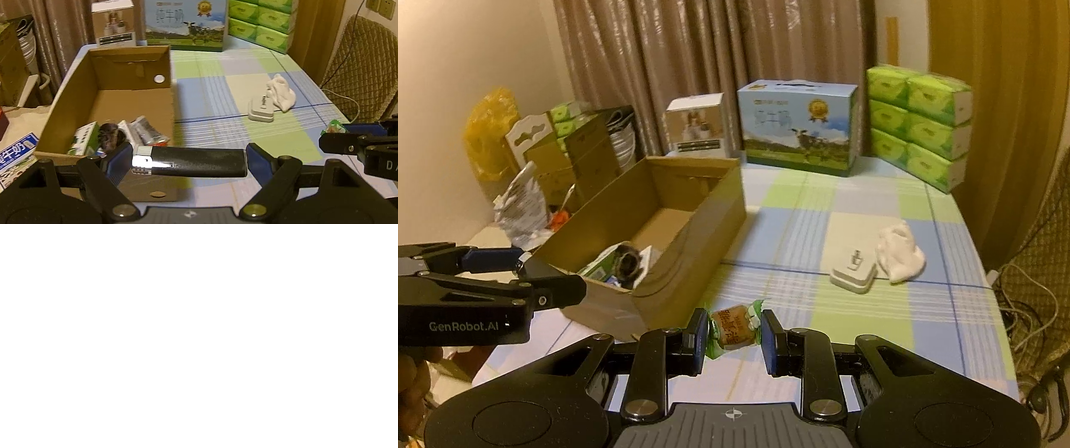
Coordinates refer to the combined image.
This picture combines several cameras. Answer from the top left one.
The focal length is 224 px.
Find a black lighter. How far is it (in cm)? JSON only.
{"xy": [193, 165], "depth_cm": 14.2}
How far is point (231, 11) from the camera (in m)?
0.853
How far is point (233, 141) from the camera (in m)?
0.472
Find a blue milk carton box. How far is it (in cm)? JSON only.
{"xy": [185, 20], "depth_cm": 73.0}
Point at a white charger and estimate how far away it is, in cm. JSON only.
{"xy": [261, 109], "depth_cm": 51.5}
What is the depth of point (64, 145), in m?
0.365
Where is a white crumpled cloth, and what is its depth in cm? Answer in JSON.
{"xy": [282, 93], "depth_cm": 55.5}
